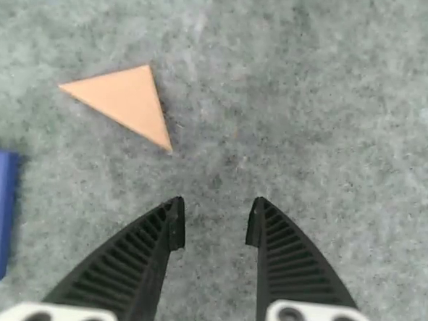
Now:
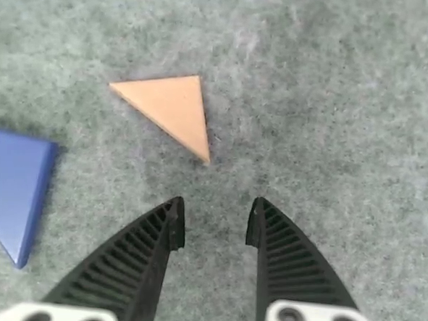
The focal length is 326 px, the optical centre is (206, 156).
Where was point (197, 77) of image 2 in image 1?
[147, 67]
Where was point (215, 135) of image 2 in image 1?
[177, 123]
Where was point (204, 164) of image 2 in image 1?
[168, 153]
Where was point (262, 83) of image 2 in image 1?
[218, 63]
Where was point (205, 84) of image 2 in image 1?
[159, 72]
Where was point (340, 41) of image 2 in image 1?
[293, 8]
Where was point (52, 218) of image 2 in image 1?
[24, 228]
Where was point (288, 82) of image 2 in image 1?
[245, 58]
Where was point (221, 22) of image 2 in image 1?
[167, 7]
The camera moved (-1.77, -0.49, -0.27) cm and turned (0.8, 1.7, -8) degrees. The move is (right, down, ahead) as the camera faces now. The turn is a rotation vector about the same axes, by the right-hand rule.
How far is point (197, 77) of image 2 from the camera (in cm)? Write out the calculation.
In image 1: (147, 67)
Lens distortion: small
With the camera's turn undone = (147, 67) rotated by (-0.8, -1.7, 8) degrees = (150, 63)
Disparity in x = 150 − 197 = -47 px
Pixels from centre = 150 − 206 = -56 px
Depth = (focal length × move right − pixels from centre × move ahead) ÷ disparity = (326 × (-1.77) − (-56) × (-0.27)) ÷ (-47) = (-577.02 − 15.12) ÷ (-47) = -592.14 ÷ (-47) = 12.6 cm
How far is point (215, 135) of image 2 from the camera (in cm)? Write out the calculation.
In image 1: (177, 123)
Lens distortion: small
With the camera's turn undone = (177, 123) rotated by (-0.8, -1.7, 8) degrees = (172, 123)
Disparity in x = 172 − 215 = -43 px
Pixels from centre = 172 − 206 = -34 px
Depth = (focal length × move right − pixels from centre × move ahead) ÷ disparity = (326 × (-1.77) − (-34) × (-0.27)) ÷ (-43) = (-577.02 − 9.18) ÷ (-43) = -586.2 ÷ (-43) = 13.6 cm
